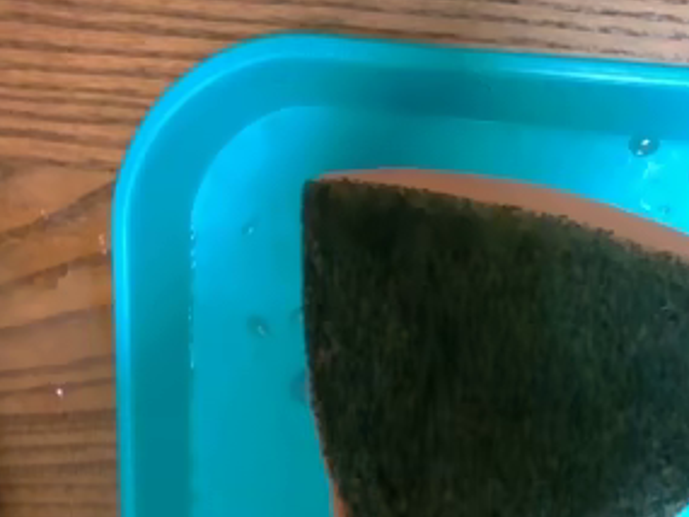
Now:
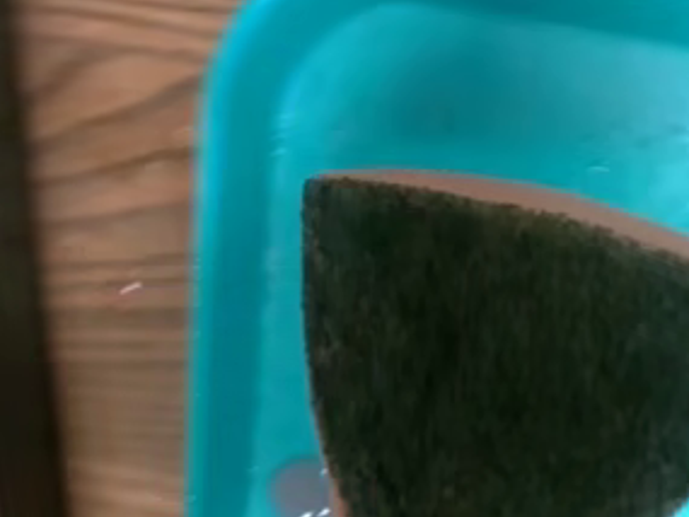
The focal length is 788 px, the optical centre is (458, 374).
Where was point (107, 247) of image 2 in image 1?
[33, 353]
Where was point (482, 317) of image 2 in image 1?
moved
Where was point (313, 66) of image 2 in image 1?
[224, 169]
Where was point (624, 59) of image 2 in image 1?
[523, 145]
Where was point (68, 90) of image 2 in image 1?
out of view
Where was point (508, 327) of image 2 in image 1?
moved
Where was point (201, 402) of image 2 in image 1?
[135, 501]
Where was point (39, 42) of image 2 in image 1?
out of view
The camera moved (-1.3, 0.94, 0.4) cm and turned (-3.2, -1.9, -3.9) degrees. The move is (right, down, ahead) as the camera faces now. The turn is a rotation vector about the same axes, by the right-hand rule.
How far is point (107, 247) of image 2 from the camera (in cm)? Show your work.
In image 1: (33, 353)
Lens distortion: small
Corrected for the turn = (33, 353) rotated by (3.2, 1.9, 3.9) degrees = (68, 282)
Parallax in x = 68 − 107 = -39 px
Pixels from centre = 68 − 458 = -390 px
Depth = (focal length × move right − pixels from centre × move ahead) ÷ parallax = (788 × (-1.3) − (-390) × 0.4) ÷ (-39) = (-1024.4 − (-156)) ÷ (-39) = -868.4 ÷ (-39) = 22.3 cm
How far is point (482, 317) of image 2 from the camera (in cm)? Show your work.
In image 1: it moved, so can't triangulate
Depth ≈ 9.2 cm
